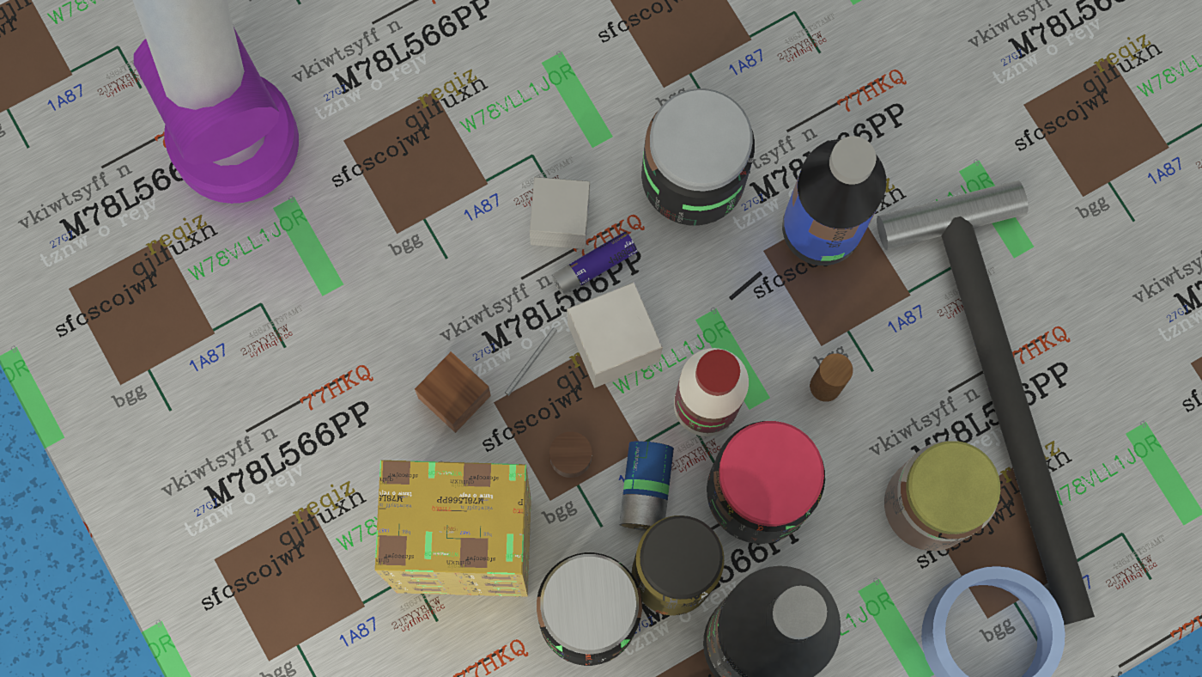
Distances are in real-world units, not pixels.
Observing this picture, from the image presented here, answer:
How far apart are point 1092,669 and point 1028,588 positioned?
0.091m

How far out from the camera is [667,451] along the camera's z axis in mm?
1476

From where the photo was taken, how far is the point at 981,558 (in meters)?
1.491

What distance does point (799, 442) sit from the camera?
140.5 centimetres

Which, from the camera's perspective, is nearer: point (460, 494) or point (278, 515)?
point (460, 494)

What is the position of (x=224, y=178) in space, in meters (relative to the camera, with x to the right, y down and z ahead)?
(-0.279, -0.119, 1.507)

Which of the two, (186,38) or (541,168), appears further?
(541,168)

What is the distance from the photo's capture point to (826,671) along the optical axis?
1473 millimetres

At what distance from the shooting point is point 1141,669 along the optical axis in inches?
94.62

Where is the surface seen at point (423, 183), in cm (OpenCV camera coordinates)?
(-13.5, -11.8, 154.5)

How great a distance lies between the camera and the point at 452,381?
1474 millimetres

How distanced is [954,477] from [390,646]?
0.422 m

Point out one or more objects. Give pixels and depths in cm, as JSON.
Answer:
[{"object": "hammer", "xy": [999, 368], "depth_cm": 149.5}]

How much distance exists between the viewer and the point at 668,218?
153.5 cm

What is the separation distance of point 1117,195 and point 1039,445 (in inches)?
8.30

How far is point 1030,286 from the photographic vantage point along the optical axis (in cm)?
153.5

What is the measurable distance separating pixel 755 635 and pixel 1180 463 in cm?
42.9
